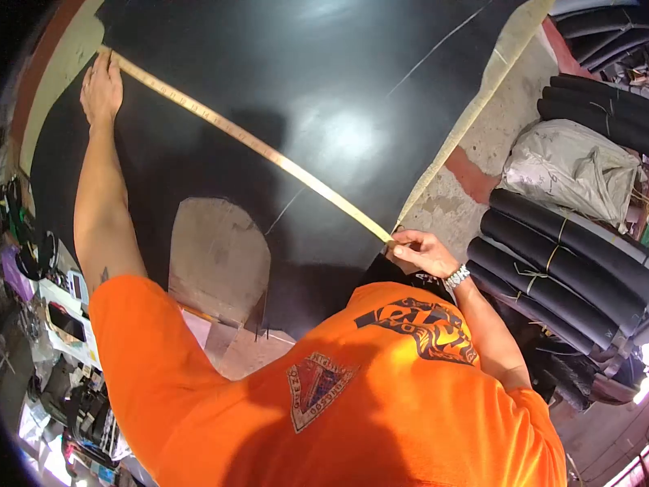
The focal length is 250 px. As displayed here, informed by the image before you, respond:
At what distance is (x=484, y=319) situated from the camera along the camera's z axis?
347 mm

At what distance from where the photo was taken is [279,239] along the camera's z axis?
0.44 metres

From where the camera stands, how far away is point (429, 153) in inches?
15.88

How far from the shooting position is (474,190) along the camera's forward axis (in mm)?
1386

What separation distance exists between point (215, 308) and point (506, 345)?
1.821 ft

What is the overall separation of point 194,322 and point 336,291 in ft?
1.11

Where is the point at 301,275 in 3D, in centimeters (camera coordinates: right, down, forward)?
(-4.4, 5.9, 46.3)

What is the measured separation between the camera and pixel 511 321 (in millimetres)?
1666

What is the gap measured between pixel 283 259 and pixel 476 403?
377 mm

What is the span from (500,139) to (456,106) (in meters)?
1.34

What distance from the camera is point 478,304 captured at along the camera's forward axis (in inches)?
14.18

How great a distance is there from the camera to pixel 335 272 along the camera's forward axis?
0.47 m

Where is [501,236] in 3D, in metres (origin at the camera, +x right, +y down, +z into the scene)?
(1.205, -0.059, 1.392)

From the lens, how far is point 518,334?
1.80 meters

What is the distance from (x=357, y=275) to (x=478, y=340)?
0.867 ft

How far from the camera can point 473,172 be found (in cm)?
134.8

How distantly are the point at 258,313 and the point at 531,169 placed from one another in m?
1.57

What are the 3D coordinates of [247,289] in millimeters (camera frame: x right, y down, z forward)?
(-151, 88, 462)
